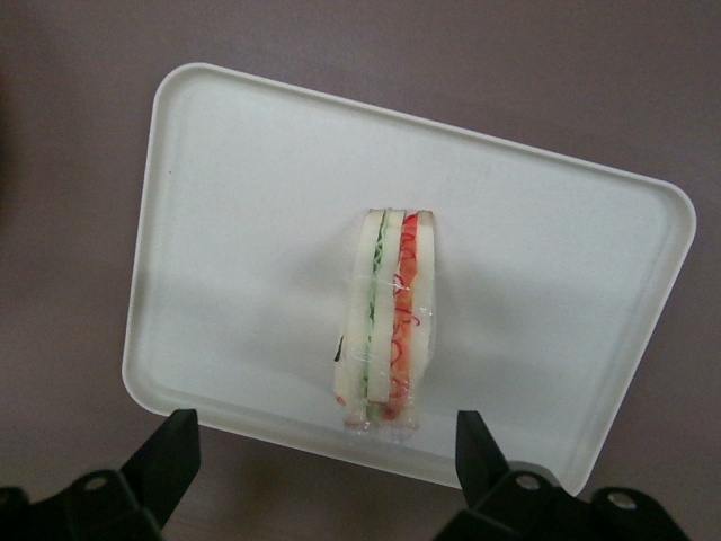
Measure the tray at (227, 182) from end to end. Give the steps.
Actual size ≈ 38.7 cm
Opposite edges: (139, 228), (641, 355)
Apparent size = √((641 - 139)² + (355 - 228)²) = 518 px
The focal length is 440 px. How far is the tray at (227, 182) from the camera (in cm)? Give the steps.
Depth = focal length × actual size / apparent size = 440 × 38.7 / 518 = 32.9 cm
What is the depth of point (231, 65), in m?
0.298
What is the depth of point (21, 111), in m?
0.313
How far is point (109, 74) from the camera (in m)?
0.304
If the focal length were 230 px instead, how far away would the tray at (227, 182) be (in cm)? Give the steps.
Depth = focal length × actual size / apparent size = 230 × 38.7 / 518 = 17.2 cm
